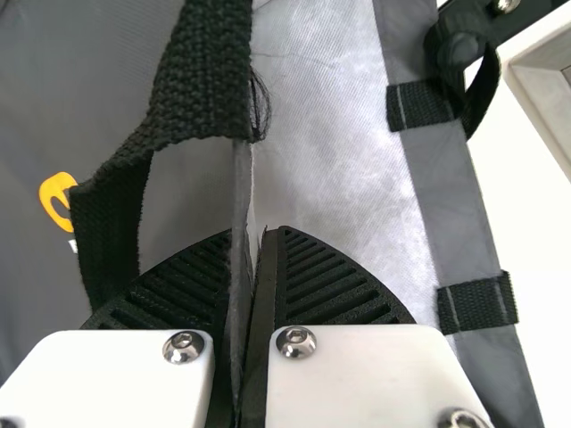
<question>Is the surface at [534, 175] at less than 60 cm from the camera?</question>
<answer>yes</answer>
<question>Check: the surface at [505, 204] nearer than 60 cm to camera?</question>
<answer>yes</answer>
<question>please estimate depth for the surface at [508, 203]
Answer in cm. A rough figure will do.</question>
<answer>approx. 36 cm</answer>
